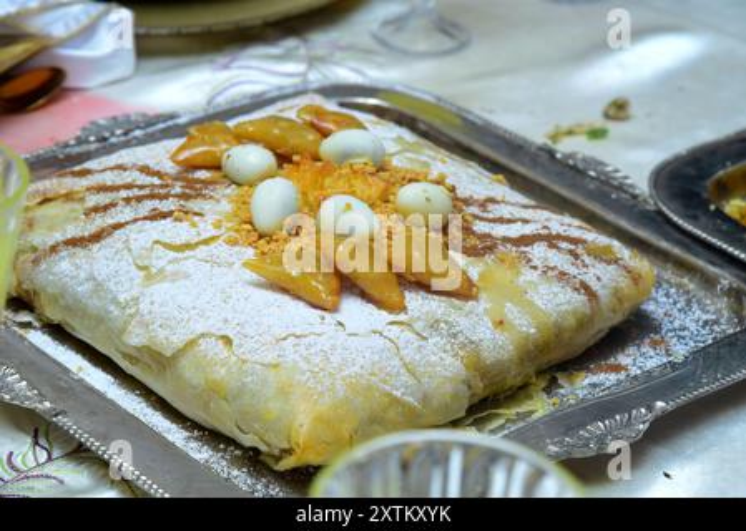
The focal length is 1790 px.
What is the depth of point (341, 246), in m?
0.905
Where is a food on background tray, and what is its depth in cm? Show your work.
Pixel: (324, 321)
Edges: (20, 251), (638, 301)
Size in pixels = sqrt((638 - 20)**2 + (301 - 251)**2) = 620 px
Actual size ~ 32.0 cm
Distance = focal length * actual size / size in pixels = 1790 * 32.0 / 620 = 92.4 cm
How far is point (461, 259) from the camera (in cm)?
93.3
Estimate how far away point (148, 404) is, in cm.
91.1
